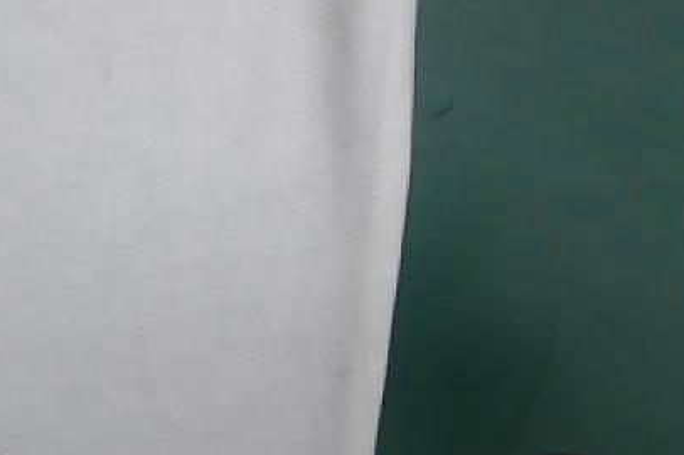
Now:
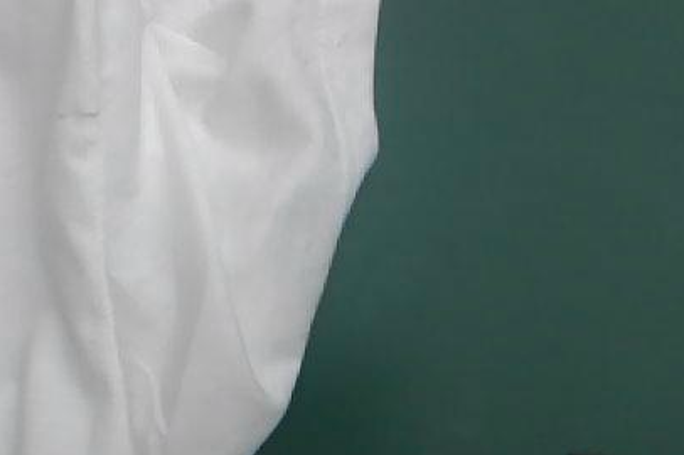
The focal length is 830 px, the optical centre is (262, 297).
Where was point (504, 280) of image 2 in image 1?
out of view
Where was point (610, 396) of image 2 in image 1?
out of view
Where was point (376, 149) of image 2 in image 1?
out of view
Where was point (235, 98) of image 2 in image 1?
out of view
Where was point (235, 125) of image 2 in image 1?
out of view
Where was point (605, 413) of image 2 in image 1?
out of view
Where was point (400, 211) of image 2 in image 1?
out of view
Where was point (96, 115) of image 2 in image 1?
out of view
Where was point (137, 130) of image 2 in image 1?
out of view
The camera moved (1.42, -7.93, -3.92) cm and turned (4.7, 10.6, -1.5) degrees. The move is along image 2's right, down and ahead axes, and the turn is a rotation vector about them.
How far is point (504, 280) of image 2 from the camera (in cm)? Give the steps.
Match in image 1: out of view, so can't triangulate
Estimated depth ~ 27.8 cm
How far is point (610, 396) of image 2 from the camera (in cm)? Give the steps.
Match in image 1: out of view, so can't triangulate
Estimated depth ~ 27.9 cm
